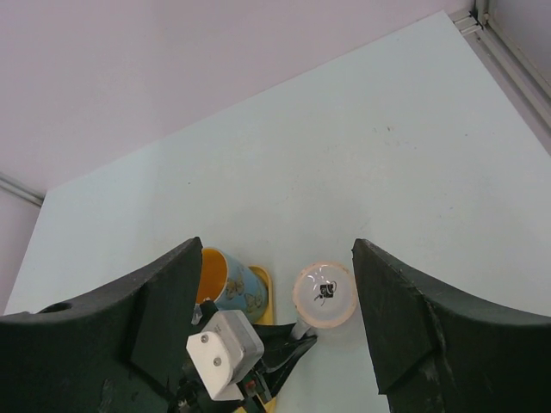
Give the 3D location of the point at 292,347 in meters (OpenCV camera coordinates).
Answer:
(0.013, 0.141, 0.344)

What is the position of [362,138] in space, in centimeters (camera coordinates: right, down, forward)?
(14.1, -11.9, 56.9)

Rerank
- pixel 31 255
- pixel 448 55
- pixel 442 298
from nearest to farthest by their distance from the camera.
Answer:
1. pixel 442 298
2. pixel 448 55
3. pixel 31 255

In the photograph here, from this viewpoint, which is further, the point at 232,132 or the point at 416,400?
the point at 232,132

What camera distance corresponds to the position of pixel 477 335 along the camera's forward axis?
0.056 metres

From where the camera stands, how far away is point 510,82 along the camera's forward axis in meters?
0.512

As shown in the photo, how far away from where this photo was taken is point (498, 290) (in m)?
0.383

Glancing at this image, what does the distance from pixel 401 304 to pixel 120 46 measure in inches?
28.99

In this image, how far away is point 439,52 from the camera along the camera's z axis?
23.04 inches

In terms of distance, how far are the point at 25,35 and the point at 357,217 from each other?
0.680 m

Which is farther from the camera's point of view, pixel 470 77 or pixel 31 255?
pixel 31 255

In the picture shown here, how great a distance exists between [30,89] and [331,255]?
0.713m

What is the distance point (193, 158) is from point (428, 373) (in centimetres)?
72.3

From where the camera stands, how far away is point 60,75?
2.242 feet

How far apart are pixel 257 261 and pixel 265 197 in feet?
0.392

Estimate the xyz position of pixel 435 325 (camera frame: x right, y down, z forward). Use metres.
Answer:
(0.033, 0.025, 0.072)

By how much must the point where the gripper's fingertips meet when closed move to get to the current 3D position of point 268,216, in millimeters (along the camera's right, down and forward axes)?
(-18, -4, 429)

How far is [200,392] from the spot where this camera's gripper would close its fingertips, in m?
0.208

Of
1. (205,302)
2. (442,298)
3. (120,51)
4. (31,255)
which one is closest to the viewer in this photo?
(442,298)

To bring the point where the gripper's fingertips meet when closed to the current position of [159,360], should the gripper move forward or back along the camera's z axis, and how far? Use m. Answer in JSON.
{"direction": "back", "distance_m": 0.051}

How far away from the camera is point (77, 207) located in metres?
0.858

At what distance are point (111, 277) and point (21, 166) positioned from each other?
0.480 m

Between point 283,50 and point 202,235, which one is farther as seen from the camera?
point 283,50

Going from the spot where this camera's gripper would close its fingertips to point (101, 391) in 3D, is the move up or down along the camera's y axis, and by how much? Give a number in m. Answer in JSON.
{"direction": "down", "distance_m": 0.021}

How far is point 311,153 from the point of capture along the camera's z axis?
1.982 feet

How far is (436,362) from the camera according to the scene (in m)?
0.071

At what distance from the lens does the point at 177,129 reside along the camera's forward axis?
833 mm
